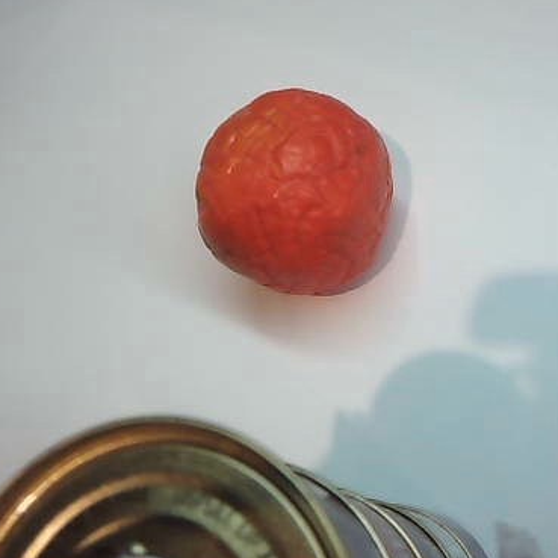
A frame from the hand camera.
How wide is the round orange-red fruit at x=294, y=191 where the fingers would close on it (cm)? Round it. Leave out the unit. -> 7
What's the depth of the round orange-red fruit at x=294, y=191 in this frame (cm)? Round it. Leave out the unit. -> 22
